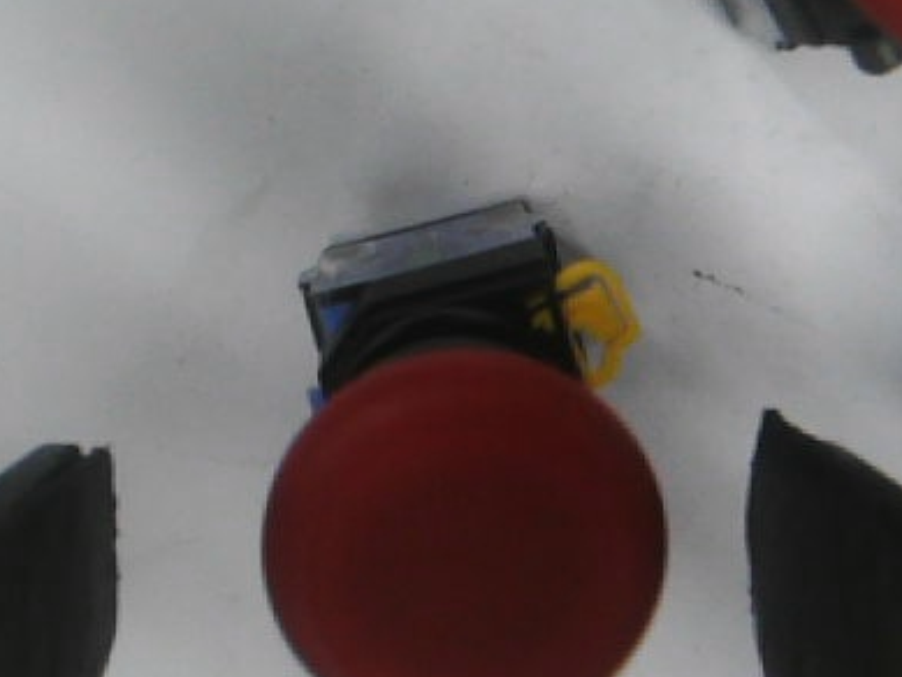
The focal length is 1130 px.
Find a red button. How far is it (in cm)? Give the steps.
Pixel: (464, 543)
Edge pixels: (265, 543), (664, 543)
Apparent size = 664 − 265 = 399 px
Physical size ≈ 3.8 cm
Depth = focal length × physical size / apparent size = 1130 × 3.8 / 399 = 10.8 cm
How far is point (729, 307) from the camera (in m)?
0.181
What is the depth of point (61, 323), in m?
0.180
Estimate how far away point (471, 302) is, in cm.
14.4
